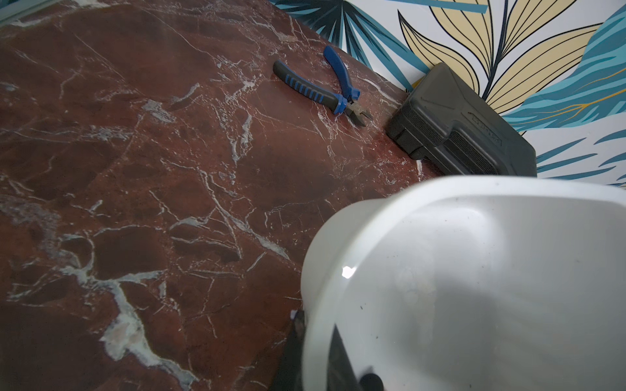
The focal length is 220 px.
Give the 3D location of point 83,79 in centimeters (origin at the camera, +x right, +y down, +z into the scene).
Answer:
(-21.1, -9.9, 20.1)

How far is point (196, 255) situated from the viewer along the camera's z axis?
0.178 m

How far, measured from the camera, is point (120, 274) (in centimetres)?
15.5

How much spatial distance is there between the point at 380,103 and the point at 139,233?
36.5 centimetres

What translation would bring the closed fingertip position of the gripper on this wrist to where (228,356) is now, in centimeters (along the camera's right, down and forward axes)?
(-6.1, 5.9, 6.4)

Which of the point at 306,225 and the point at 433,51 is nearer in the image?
the point at 306,225

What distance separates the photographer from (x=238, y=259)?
188 mm

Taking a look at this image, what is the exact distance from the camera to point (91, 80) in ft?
0.668

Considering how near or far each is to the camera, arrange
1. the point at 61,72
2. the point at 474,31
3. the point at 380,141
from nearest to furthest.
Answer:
the point at 61,72
the point at 380,141
the point at 474,31

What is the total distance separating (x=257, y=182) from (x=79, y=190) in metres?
0.134

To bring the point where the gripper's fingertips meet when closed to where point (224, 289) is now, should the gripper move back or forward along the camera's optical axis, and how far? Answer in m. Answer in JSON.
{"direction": "forward", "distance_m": 0.080}

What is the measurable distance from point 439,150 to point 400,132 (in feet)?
0.190

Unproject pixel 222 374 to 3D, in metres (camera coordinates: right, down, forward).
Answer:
(-0.063, 0.118, 0.154)

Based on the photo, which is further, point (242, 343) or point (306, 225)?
point (306, 225)

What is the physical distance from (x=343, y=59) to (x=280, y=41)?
0.378 ft

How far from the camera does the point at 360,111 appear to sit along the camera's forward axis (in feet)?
1.025

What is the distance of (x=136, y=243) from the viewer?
0.166 metres

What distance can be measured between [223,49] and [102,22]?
4.73 inches

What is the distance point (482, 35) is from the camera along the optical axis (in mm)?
358

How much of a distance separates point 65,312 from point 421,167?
398mm

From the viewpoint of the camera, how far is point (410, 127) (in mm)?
308

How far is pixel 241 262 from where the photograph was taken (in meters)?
0.188

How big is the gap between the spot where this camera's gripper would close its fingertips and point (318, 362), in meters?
0.030

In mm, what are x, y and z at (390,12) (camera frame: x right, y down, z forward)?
(128, -284, 365)

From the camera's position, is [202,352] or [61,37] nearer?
[202,352]

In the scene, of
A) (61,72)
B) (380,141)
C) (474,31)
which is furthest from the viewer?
(474,31)

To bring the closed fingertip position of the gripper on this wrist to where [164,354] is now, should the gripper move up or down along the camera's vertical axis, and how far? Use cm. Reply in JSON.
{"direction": "down", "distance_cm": 5.0}
